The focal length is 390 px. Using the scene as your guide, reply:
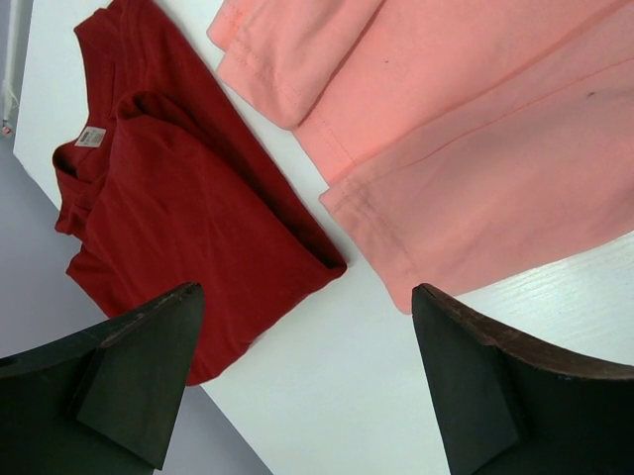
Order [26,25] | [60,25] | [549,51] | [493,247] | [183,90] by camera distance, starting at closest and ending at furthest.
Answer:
1. [549,51]
2. [493,247]
3. [183,90]
4. [60,25]
5. [26,25]

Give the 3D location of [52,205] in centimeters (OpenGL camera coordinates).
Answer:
(-34.1, 4.8, -48.8)

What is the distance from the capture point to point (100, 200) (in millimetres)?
353

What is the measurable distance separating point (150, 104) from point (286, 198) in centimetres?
11.2

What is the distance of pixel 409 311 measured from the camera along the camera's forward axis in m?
0.251

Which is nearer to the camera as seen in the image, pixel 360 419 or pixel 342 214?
pixel 342 214

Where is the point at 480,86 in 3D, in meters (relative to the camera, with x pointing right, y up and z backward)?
(0.076, 0.074, -0.182)

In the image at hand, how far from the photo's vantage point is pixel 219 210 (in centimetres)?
27.5

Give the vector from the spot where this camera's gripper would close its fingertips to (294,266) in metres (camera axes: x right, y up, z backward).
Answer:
(-0.011, 0.001, -0.109)

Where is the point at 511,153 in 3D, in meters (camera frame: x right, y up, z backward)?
(0.091, 0.042, -0.182)

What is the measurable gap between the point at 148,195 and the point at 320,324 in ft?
0.552

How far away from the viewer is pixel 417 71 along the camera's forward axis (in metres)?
0.193

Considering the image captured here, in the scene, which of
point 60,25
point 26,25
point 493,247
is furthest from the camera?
point 26,25

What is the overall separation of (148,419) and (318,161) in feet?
0.586

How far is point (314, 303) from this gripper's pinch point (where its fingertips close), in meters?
0.155

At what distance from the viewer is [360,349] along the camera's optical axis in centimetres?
29.6

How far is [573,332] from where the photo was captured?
20.9 cm

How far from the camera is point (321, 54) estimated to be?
0.688 feet

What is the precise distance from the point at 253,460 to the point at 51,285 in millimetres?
316

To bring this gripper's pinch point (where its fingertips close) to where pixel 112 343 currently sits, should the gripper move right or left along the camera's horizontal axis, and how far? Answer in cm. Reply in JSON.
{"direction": "left", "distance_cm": 4.1}

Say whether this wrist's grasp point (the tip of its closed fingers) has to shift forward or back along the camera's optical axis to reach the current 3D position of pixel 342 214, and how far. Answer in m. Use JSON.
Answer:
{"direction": "forward", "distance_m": 0.093}

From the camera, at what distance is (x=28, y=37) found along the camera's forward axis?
13.83 inches

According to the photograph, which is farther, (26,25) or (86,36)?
(26,25)

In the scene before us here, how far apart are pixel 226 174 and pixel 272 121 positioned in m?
0.049

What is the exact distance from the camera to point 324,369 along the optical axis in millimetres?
326

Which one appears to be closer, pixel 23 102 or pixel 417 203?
pixel 417 203

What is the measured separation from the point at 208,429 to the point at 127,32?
1.383 ft
